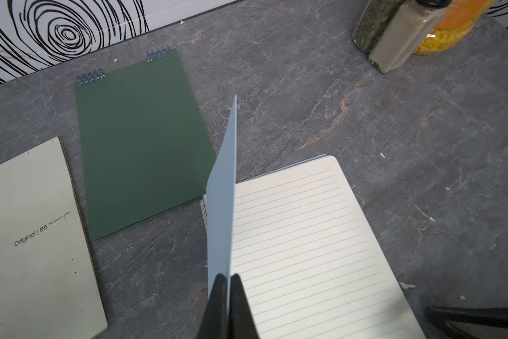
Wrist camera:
Taking error as where the robot ended minus where it should be, in image x increasing rightward: if it should be at the lined cream page but ended at the corn-flake jar, is the error positive or negative?
=> Positive
Which has fewer pixel columns between it and the image's left edge: the lined cream page or the corn-flake jar?
=> The lined cream page
Looking from the camera, where would a wedge on the cream notebook @ (21, 294) stop it from drifting sideways into the dark green notebook @ (149, 156), left or right?
=> Right
If this photo were rotated a full 360 degrees, would the dark green notebook @ (149, 156) end up to the left or right of the cream notebook @ (21, 294)?
=> Right
A curtain is lowered over the photo from its top edge. Which of the dark green notebook @ (149, 156) or the cream notebook @ (21, 294) gets covered first?
=> The dark green notebook
